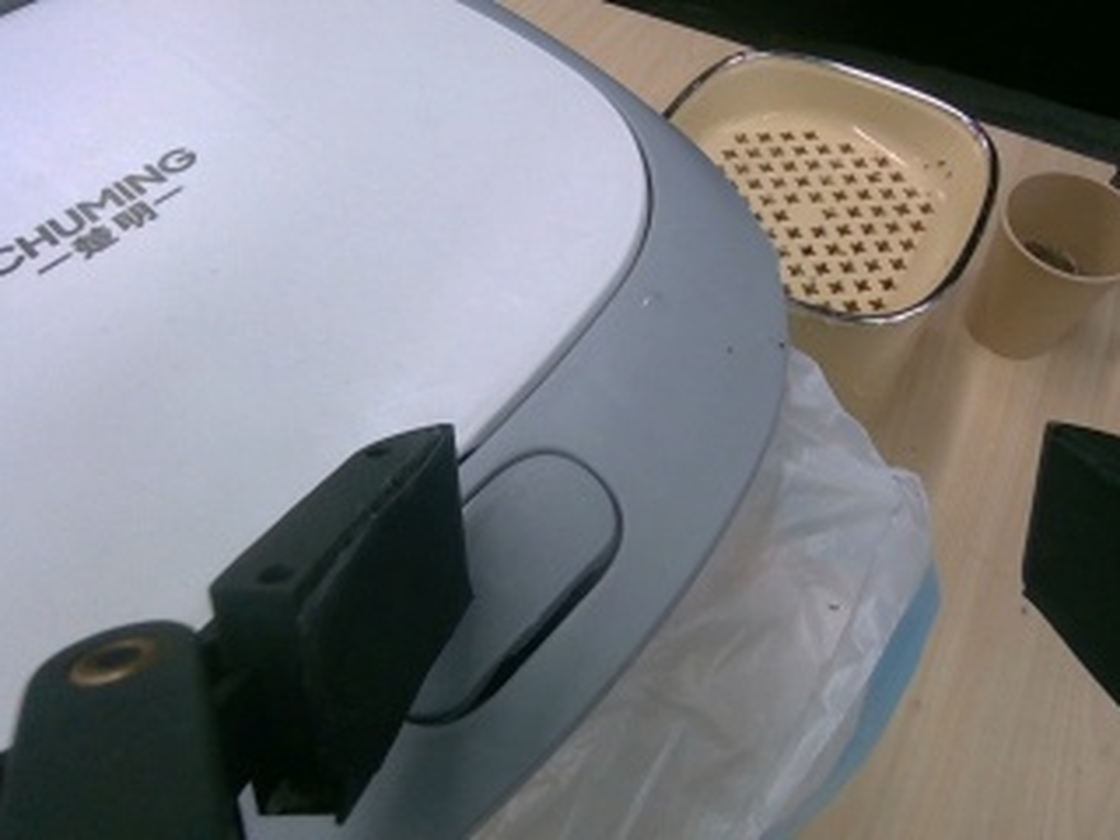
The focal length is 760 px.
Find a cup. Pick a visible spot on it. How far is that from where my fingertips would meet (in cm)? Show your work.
Where the fingertips would meet: pixel (737, 470), depth ≈ 11.4 cm
Cup: pixel (1072, 236), depth ≈ 41.0 cm
Ahead = object depth − fingertip depth = 41.0 − 11.4 = 29.6 cm
Right of the fingertips ≈ 20.7 cm
Down from the fingertips ≈ -10.8 cm
Distance = √(ahead² + right² + down²) = √(29.6² + 20.7² + (-10.8)²) = 37.7 cm
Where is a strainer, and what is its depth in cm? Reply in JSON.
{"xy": [859, 166], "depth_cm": 36.1}
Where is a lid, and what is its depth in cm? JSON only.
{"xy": [288, 204], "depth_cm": 13.5}
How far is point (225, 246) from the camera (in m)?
0.130
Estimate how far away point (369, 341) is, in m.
0.121
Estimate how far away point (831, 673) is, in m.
0.138
